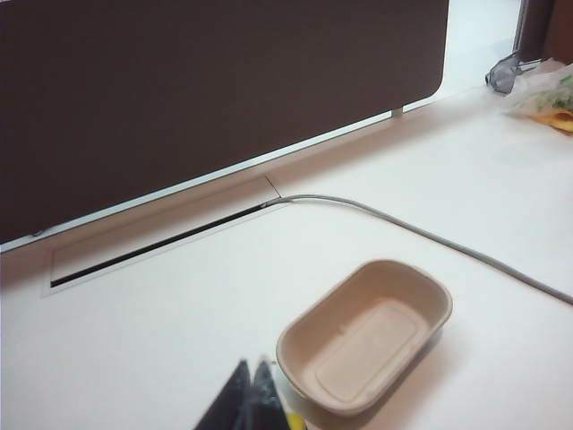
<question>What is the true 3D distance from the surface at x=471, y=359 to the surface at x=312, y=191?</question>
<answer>0.37 metres</answer>
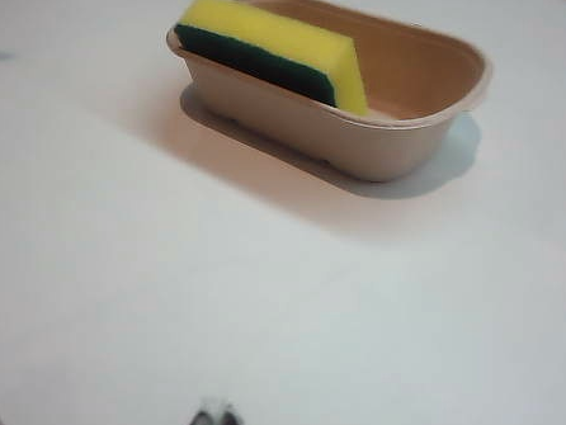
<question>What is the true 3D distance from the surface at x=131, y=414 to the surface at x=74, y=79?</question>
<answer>0.27 metres</answer>
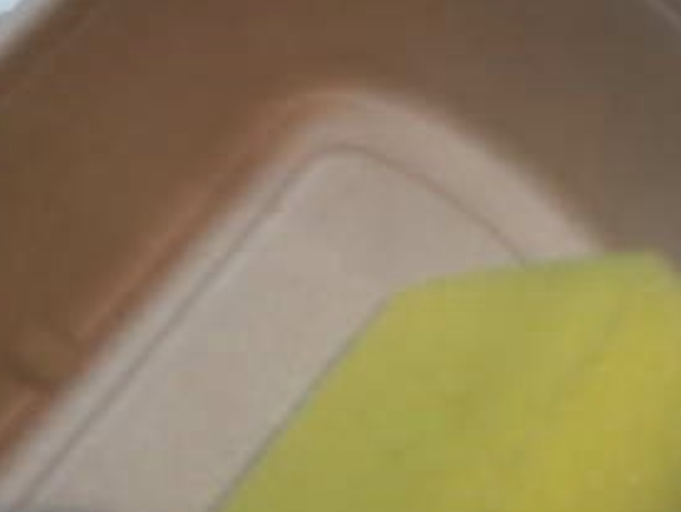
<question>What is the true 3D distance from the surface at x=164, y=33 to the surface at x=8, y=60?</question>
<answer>0.02 metres</answer>
